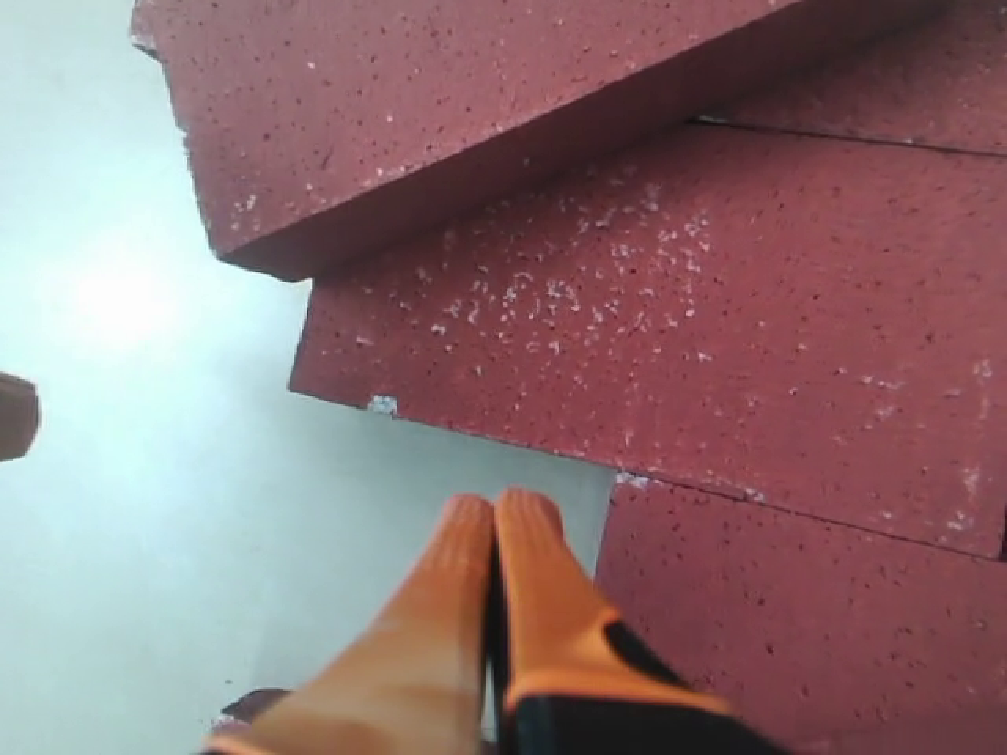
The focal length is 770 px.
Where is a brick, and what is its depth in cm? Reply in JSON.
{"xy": [726, 310], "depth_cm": 25.5}
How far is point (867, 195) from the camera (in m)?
0.247
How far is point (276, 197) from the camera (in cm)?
24.4
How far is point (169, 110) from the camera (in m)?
0.377
